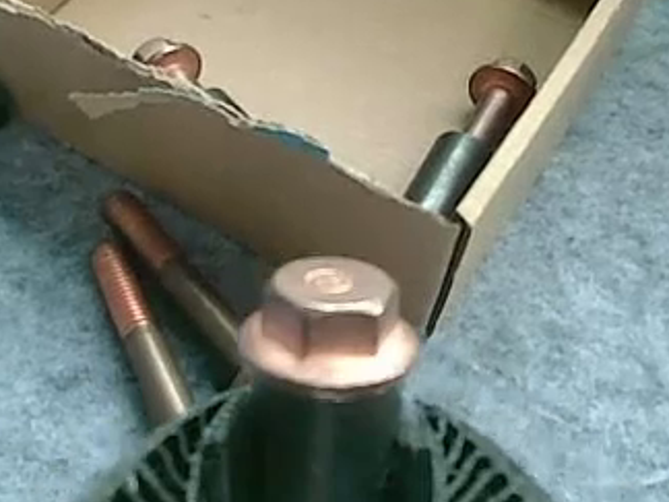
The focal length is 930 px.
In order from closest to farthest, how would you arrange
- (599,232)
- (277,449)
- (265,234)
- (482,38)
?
(277,449) < (265,234) < (599,232) < (482,38)

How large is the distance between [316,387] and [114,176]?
0.536ft

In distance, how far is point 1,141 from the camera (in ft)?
0.83

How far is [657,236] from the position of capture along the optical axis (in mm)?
255

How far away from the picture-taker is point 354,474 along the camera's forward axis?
10.7cm

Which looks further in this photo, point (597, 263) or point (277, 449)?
point (597, 263)

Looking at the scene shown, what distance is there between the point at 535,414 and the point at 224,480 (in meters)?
0.13

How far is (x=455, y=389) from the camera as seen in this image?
222 mm

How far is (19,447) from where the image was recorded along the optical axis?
205mm

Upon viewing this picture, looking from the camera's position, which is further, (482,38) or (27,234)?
(482,38)

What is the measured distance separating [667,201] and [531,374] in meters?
0.07

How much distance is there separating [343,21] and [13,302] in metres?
0.13

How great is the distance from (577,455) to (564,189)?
0.08 m

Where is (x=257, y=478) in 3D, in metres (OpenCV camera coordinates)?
(-0.009, 0.027, 0.112)

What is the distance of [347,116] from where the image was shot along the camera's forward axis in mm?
269

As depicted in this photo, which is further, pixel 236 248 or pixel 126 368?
pixel 236 248

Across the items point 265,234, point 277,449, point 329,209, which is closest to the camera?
point 277,449

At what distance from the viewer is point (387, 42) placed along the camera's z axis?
0.29 meters

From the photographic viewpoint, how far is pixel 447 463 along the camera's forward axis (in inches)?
4.21

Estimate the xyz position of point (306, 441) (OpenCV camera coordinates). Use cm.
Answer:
(-0.3, 2.1, 10.5)

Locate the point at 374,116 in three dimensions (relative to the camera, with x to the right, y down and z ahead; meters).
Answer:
(0.012, -0.039, 0.270)

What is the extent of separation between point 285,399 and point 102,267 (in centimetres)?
13.2

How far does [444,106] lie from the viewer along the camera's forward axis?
0.904 ft
